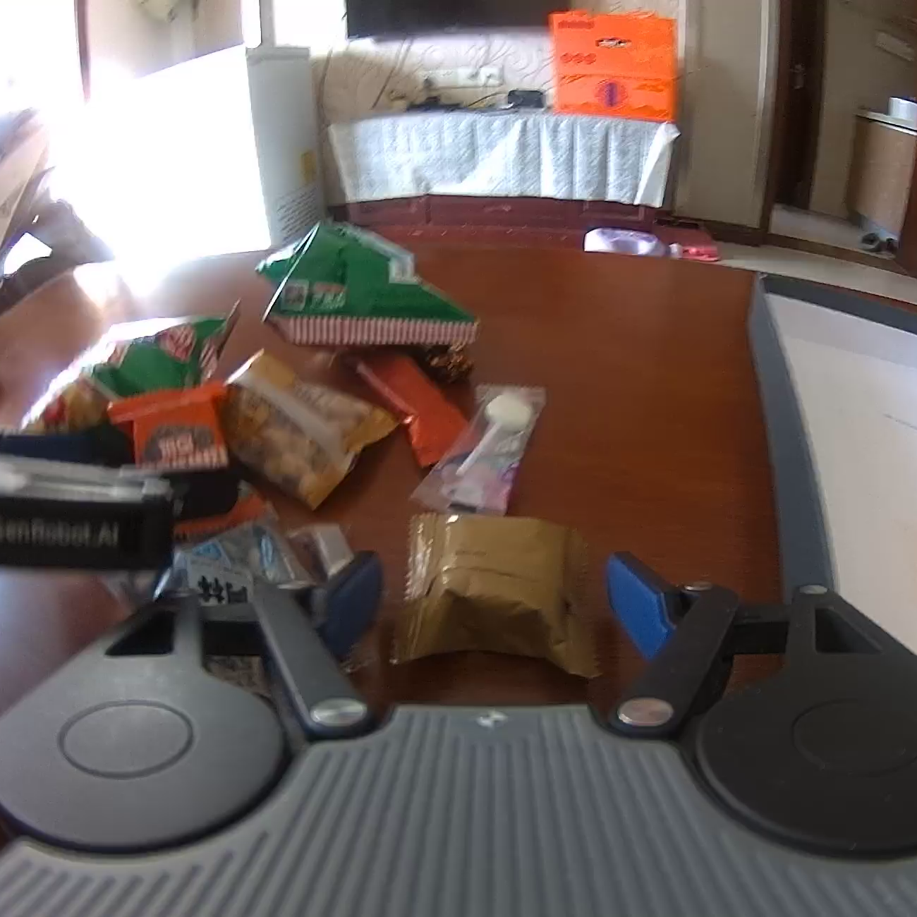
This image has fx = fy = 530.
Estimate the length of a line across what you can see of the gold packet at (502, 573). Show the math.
Actual span ≈ 4.6 cm
Edges: (496, 654), (507, 516)
Span in the image = √((507 − 496)² + (654 − 516)²) = 138 px
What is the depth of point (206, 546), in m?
0.174
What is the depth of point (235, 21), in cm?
177.4
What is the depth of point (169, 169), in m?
1.656
